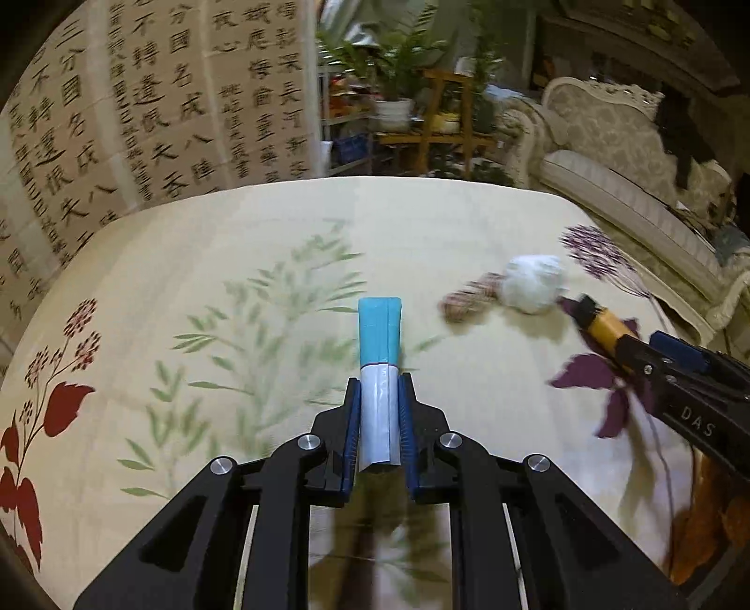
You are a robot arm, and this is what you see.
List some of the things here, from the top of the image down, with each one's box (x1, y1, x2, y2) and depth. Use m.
- white flower pot: [375, 98, 412, 132]; 0.897 m
- blue basket: [335, 133, 368, 164]; 1.187 m
- white cotton ball: [499, 255, 566, 314]; 0.165 m
- brown patterned object: [439, 273, 503, 322]; 0.171 m

